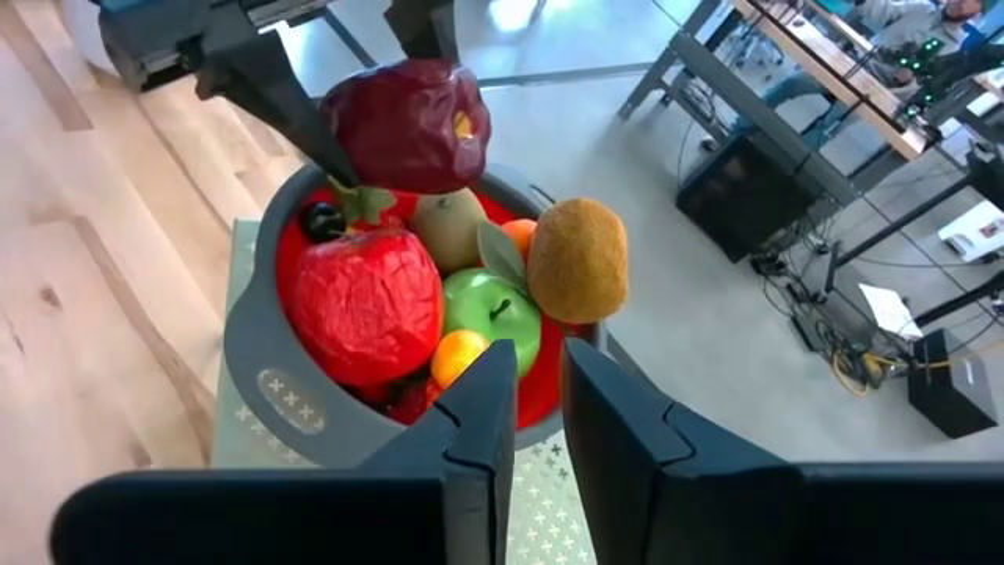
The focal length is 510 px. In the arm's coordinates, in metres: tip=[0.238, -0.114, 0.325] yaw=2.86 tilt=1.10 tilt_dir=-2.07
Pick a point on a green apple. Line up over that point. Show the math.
Green apple: at (494, 322)
Spot straight below the gripper: below the image
Error right in the image ≈ 0.044 m
Error up in the image ≈ 0.113 m
Image right, in the arm's axes = (cos(yaw), sin(yaw)) = (cos(2.86), sin(2.86)) = (-0.961, 0.278)
Image up, in the arm's axes = (-sin(yaw), cos(yaw)) = (-0.278, -0.961)
Move = error right × image right + error up × image up = 0.044 × (-0.961, 0.278) + 0.113 × (-0.278, -0.961) = (-0.074, -0.096) m
New position = tip + move = (0.238, -0.114) + (-0.074, -0.096) = (0.164, -0.210) m
Distance to move = √((-0.074)² + (-0.096)²) = 0.121 m
Lined up before the move (within 0.02 m)? 0.121 ≥ 0.02, so no
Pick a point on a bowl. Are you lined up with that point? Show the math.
Bowl: at (283, 400)
Spot straight below the gripper: below the image
Error right in the image ≈ -0.054 m
Error up in the image ≈ 0.039 m
Image right, in the arm's axes = (cos(yaw), sin(yaw)) = (cos(2.86), sin(2.86)) = (-0.961, 0.278)
Image up, in the arm's axes = (-sin(yaw), cos(yaw)) = (-0.278, -0.961)
Move = error right × image right + error up × image up = -0.054 × (-0.961, 0.278) + 0.039 × (-0.278, -0.961) = (0.041, -0.052) m
New position = tip + move = (0.238, -0.114) + (0.041, -0.052) = (0.279, -0.166) m
Distance to move = √(0.041² + (-0.052)²) = 0.066 m
Lined up (within 0.02 m)? 0.066 ≥ 0.02, so no
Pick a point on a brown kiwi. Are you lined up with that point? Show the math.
Brown kiwi: at (578, 259)
Spot straight below the gripper: below the image
Error right in the image ≈ 0.073 m
Error up in the image ≈ 0.130 m
Image right, in the arm's axes = (cos(yaw), sin(yaw)) = (cos(2.86), sin(2.86)) = (-0.961, 0.278)
Image up, in the arm's axes = (-sin(yaw), cos(yaw)) = (-0.278, -0.961)
Move = error right × image right + error up × image up = 0.073 × (-0.961, 0.278) + 0.130 × (-0.278, -0.961) = (-0.106, -0.105) m
New position = tip + move = (0.238, -0.114) + (-0.106, -0.105) = (0.132, -0.219) m
Distance to move = √((-0.106)² + (-0.105)²) = 0.149 m
Lined up (within 0.02 m)? 0.149 ≥ 0.02, so no
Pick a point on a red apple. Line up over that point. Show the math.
Red apple: at (364, 306)
Spot straight below the gripper: below the image
Error right in the image ≈ -0.031 m
Error up in the image ≈ 0.078 m
Image right, in the arm's axes = (cos(yaw), sin(yaw)) = (cos(2.86), sin(2.86)) = (-0.961, 0.278)
Image up, in the arm's axes = (-sin(yaw), cos(yaw)) = (-0.278, -0.961)
Move = error right × image right + error up × image up = -0.031 × (-0.961, 0.278) + 0.078 × (-0.278, -0.961) = (0.008, -0.084) m
New position = tip + move = (0.238, -0.114) + (0.008, -0.084) = (0.246, -0.198) m
Distance to move = √(0.008² + (-0.084)²) = 0.084 m
Lined up before the move (within 0.02 m)? 0.084 ≥ 0.02, so no
